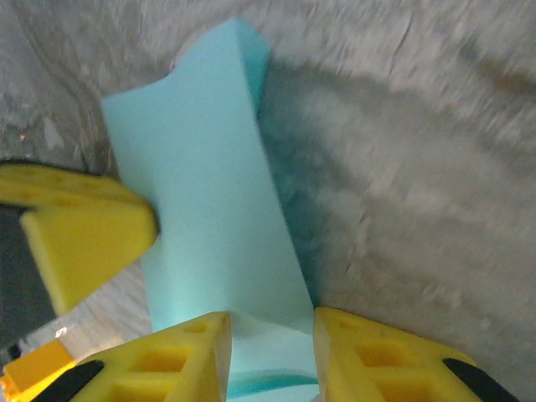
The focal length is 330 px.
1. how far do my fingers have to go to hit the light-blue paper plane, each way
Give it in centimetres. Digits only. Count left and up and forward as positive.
2.8, 4.8, 3.3
